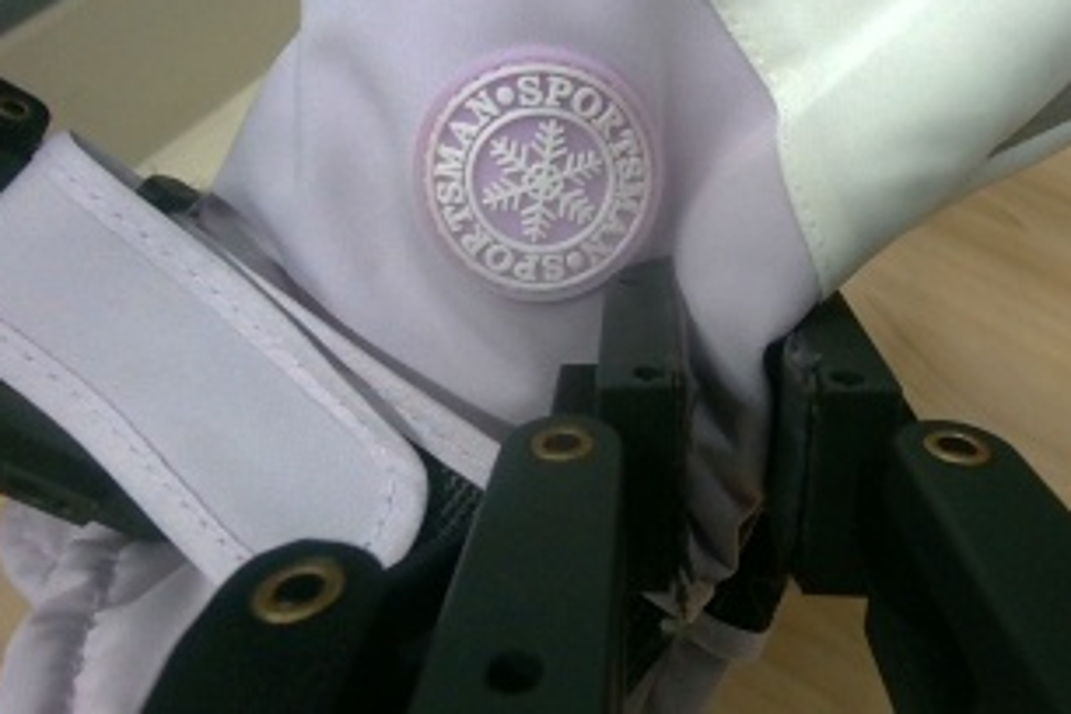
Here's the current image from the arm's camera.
**Question:** I'm curious how wide the round snowflake badge is.
**Answer:** ~0.026m

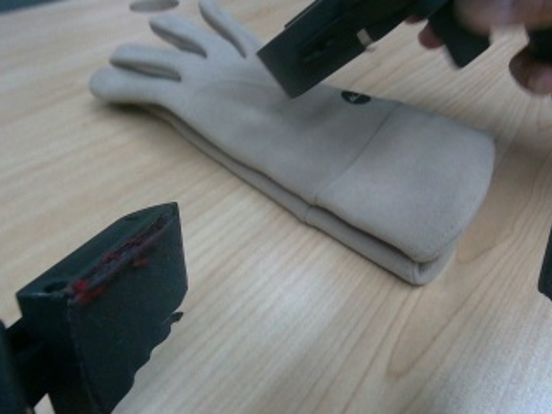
**Question:** I'm curious how wide the cuff is.
**Answer:** ~0.056m

